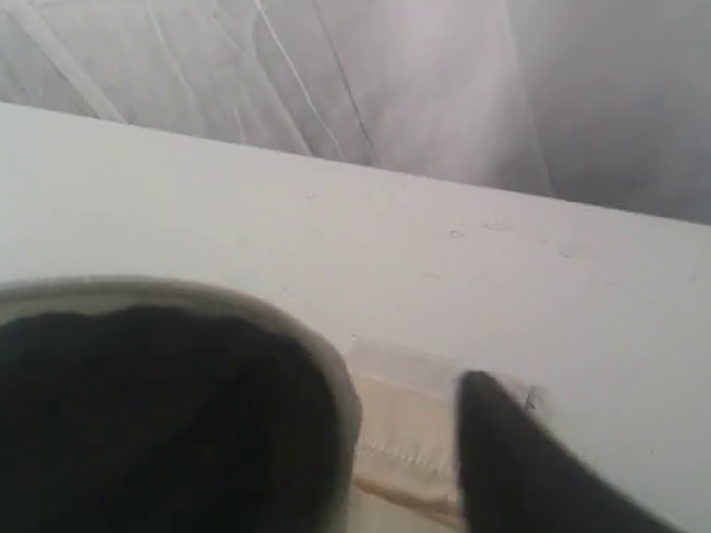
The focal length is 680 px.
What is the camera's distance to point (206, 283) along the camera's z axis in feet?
1.566

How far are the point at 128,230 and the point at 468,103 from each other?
28.3cm

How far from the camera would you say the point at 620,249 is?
1.265 feet

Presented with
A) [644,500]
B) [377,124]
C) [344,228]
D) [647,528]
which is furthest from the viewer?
[377,124]

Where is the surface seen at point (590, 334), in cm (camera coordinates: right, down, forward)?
(12.5, 3.6, 36.3)

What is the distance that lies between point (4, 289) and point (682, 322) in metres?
0.486

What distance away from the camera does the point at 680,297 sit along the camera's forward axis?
1.174 ft

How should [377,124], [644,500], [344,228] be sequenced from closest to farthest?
1. [644,500]
2. [344,228]
3. [377,124]

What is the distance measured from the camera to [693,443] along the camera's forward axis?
316mm

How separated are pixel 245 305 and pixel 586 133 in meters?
0.266

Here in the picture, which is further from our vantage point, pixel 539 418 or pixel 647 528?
pixel 539 418

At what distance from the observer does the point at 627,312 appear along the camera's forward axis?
36.3 cm

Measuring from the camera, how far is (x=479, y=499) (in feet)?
0.337

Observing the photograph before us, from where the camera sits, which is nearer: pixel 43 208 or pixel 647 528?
pixel 647 528

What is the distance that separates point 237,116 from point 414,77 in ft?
0.861

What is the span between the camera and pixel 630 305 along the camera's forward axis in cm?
36.4

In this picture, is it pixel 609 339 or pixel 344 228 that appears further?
pixel 344 228

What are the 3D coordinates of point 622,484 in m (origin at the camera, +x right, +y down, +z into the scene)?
(0.123, 0.100, 0.316)

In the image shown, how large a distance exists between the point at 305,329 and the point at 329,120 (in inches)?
10.89

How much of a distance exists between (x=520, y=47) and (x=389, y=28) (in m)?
0.104

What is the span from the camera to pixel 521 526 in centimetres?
8.1

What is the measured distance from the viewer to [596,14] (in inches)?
15.49

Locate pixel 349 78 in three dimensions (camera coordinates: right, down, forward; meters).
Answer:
(-0.005, -0.159, 0.570)
